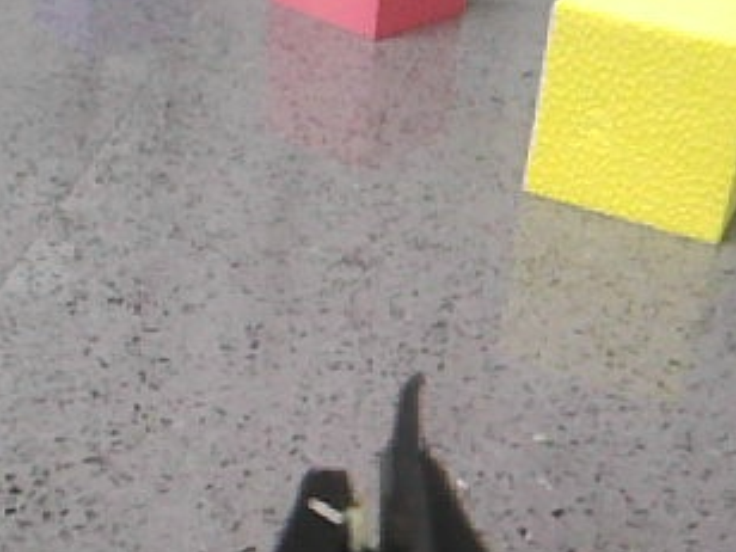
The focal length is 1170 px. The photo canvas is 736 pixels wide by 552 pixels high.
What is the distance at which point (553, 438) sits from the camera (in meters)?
0.258

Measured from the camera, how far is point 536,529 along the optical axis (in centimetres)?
23.3

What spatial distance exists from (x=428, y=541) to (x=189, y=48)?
37.2 cm

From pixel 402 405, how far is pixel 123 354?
146 millimetres

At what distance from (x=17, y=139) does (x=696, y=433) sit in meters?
0.220

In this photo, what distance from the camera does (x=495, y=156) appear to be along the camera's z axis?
0.382 metres

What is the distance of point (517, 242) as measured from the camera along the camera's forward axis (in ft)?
1.095

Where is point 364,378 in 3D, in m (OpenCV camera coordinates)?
(-0.001, 0.024, 0.271)

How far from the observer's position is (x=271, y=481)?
9.38 inches

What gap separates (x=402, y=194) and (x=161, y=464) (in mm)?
139

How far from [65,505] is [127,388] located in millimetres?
39

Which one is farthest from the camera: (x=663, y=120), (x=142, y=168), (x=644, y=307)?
(x=142, y=168)

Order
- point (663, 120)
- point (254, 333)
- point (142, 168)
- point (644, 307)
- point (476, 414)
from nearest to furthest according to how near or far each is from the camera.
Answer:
1. point (476, 414)
2. point (254, 333)
3. point (644, 307)
4. point (663, 120)
5. point (142, 168)

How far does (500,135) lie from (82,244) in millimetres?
154

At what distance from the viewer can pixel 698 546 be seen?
9.17 inches

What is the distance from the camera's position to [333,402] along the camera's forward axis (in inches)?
10.33

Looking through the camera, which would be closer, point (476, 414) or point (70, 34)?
point (476, 414)

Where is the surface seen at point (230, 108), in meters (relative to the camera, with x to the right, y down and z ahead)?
(-0.047, -0.057, 0.399)

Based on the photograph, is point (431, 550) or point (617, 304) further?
point (617, 304)

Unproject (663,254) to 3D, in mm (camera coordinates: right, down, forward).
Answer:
(84, -6, 335)

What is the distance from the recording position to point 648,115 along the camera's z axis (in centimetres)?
33.3

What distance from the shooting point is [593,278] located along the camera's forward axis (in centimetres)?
32.0

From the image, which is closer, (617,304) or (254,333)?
(254,333)
